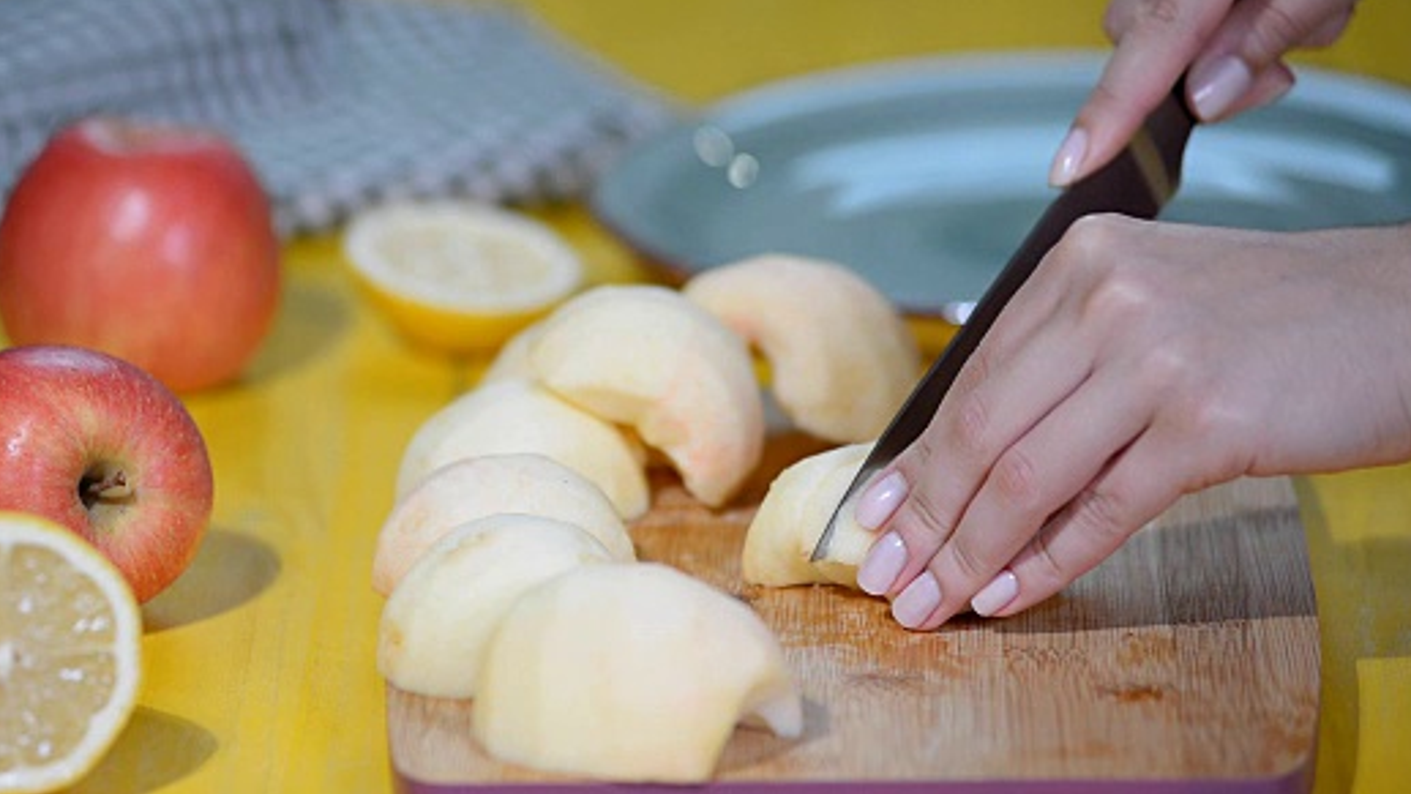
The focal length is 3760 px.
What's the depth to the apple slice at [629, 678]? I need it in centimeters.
76.5
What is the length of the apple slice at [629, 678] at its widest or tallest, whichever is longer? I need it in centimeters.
6.4
